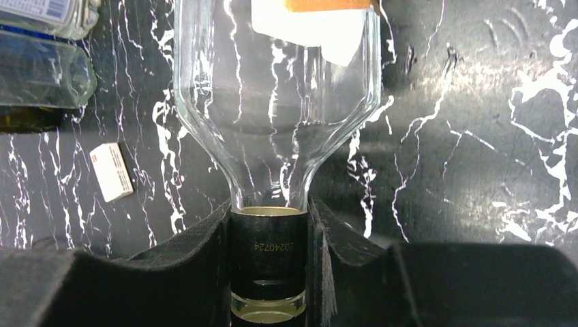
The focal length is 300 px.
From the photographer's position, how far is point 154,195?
293 mm

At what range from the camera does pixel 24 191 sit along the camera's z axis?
1.404 ft

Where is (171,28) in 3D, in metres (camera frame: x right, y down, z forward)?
(-0.103, -0.120, 0.255)

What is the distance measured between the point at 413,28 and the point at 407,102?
4.2 cm

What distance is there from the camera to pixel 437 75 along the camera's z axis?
0.167m

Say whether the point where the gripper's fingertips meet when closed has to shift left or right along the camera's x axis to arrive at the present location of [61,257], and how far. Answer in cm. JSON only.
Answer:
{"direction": "left", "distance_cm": 1.8}

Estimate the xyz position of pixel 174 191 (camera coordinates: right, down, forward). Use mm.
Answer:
(-109, 24, 279)

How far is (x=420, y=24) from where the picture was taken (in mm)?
167

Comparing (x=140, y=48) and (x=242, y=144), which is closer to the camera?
(x=242, y=144)

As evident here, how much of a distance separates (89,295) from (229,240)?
0.248ft

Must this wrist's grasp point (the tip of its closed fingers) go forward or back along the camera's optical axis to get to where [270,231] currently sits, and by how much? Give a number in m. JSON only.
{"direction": "back", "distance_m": 0.045}

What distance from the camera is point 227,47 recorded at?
89 mm

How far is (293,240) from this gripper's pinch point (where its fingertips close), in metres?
0.045

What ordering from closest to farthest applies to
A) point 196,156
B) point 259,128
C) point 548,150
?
point 259,128, point 548,150, point 196,156

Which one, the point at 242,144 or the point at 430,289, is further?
the point at 242,144

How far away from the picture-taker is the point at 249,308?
0.342 feet

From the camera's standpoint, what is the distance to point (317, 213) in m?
0.112

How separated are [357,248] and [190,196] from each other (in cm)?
22.0

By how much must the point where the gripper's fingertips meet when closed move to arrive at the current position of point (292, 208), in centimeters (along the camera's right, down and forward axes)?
(0.9, -0.2, -3.7)

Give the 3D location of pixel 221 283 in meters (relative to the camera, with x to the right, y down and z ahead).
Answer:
(-0.023, 0.039, 0.099)

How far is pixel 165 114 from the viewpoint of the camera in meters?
0.271

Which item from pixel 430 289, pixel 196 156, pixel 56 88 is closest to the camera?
pixel 430 289

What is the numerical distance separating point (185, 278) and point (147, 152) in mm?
257

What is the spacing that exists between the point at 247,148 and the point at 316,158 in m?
0.027

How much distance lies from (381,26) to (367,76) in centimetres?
10.2

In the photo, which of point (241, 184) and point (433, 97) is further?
point (433, 97)

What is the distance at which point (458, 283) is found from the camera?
0.104ft
